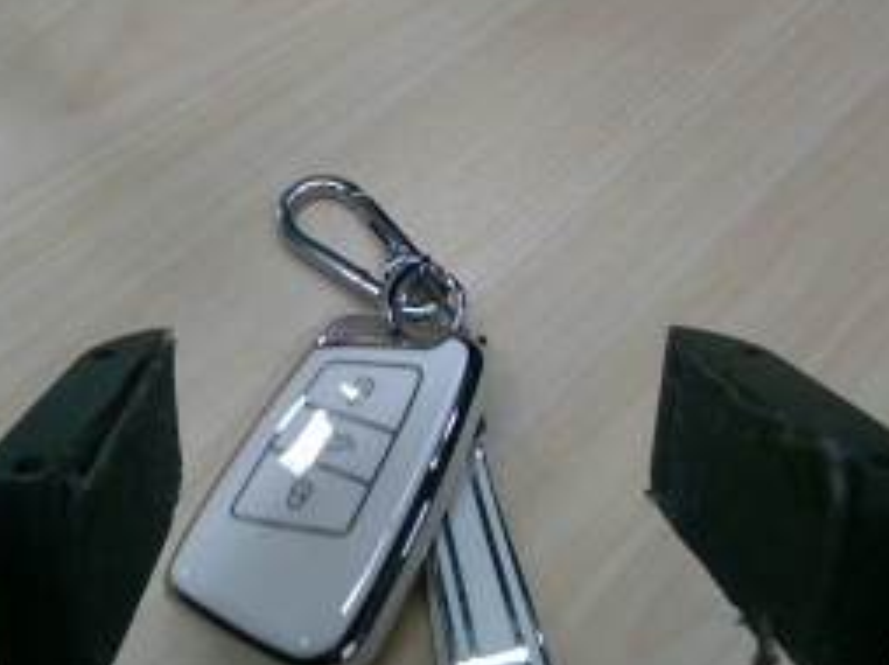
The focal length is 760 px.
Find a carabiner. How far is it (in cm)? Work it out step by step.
Pixel: (418, 278)
Edge pixels: (351, 284), (400, 234)
Span in pixels = √((400 − 351)² + (284 − 234)²) = 70 px
True span ≈ 1.6 cm
Distance from the camera = focal length × true span ÷ span in pixels = 760 × 1.6 ÷ 70 = 17.4 cm
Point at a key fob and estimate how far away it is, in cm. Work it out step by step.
Pixel: (313, 533)
Edge pixels: (254, 641), (423, 331)
Span in pixels = √((423 − 254)² + (641 − 331)²) = 353 px
True span ≈ 6.3 cm
Distance from the camera = focal length × true span ÷ span in pixels = 760 × 6.3 ÷ 353 = 13.6 cm
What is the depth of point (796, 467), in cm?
7.2
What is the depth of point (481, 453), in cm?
15.5
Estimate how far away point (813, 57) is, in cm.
20.9
